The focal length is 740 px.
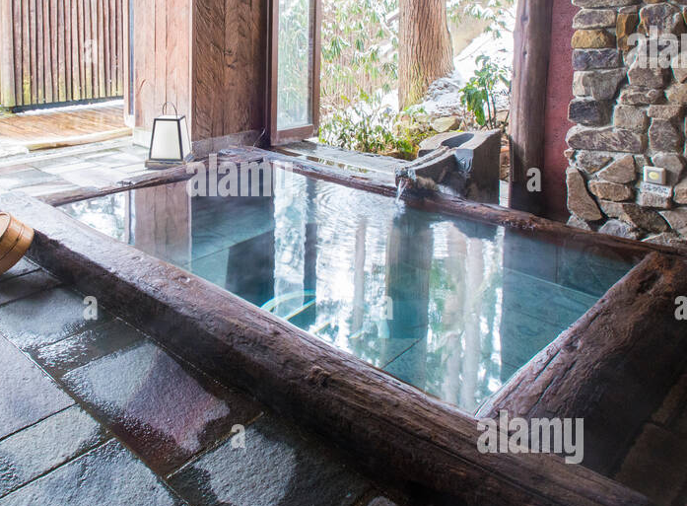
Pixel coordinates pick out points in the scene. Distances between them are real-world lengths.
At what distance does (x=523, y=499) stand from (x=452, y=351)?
1362 millimetres

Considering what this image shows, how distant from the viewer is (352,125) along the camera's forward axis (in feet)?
22.8

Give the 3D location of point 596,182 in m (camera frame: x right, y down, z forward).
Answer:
(1.38, -0.39, 4.32)

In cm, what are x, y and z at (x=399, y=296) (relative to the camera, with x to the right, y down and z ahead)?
(26, 21, 368)

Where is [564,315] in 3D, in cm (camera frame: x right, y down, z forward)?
(97, 27, 349)

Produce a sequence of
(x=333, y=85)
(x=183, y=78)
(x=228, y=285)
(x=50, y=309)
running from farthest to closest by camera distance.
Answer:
(x=333, y=85) → (x=183, y=78) → (x=228, y=285) → (x=50, y=309)

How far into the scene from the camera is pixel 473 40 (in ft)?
43.2

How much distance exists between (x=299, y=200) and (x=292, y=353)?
2.72 meters

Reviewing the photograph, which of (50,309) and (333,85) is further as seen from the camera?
(333,85)

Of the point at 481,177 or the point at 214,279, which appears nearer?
the point at 214,279

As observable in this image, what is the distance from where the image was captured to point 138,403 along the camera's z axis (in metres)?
2.41

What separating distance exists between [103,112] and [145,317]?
20.9ft

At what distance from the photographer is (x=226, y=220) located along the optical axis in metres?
4.73

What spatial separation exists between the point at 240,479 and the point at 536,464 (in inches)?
30.6

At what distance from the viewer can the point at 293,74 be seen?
695cm

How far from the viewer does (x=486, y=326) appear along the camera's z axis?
3354 mm

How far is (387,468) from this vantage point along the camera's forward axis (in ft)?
6.69

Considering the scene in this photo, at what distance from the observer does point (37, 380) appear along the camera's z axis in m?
2.50

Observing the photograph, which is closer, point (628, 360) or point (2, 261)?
point (628, 360)

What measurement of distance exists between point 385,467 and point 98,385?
107 cm

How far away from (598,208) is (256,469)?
2.91 metres

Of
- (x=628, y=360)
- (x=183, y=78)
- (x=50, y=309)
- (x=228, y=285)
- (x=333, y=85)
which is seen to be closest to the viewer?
(x=628, y=360)

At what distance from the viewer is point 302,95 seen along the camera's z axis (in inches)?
279
